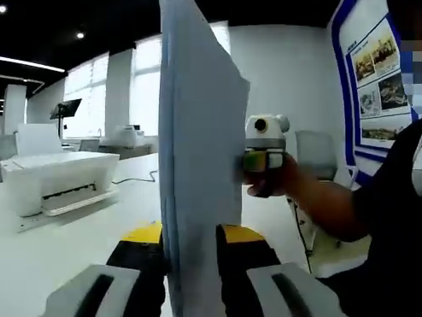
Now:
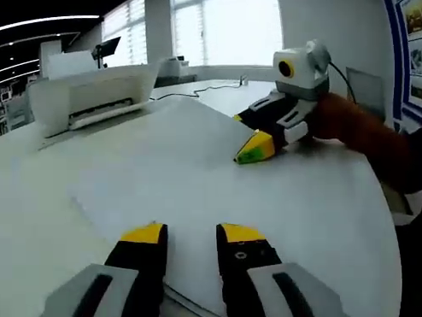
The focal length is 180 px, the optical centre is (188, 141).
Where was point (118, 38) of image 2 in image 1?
[79, 100]
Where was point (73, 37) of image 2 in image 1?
[38, 86]
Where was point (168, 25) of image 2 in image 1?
[127, 91]
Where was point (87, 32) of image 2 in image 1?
[51, 85]
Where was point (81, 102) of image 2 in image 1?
[51, 188]
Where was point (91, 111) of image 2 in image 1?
[59, 195]
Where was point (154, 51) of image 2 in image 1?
[111, 116]
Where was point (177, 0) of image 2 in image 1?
[138, 66]
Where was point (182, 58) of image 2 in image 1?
[138, 127]
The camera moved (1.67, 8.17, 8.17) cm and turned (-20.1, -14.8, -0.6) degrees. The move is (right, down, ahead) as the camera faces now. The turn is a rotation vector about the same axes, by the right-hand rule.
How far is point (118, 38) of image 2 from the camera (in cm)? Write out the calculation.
Match in image 1: (79, 100)
Lens distortion: too large to triangulate
Estimated depth ≈ 232.0 cm
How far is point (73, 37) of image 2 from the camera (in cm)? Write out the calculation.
Match in image 1: (38, 86)
Lens distortion: too large to triangulate
Estimated depth ≈ 426.5 cm
